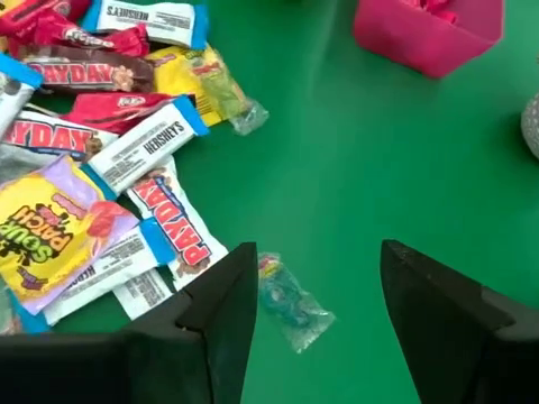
> If the wrist camera were remounted upside down, on which side of the red wrapper at pixel [109, 111] would the gripper show up in its photos, left or right?
Left.
> To slide the yellow packet at pixel [176, 80] away from the centre of the photo, which side of it should you push on, left or right?
Right.
> Would a gripper nudging the red wrapper at pixel [109, 111] straight to the image's closest side edge push it left or right?
Left.
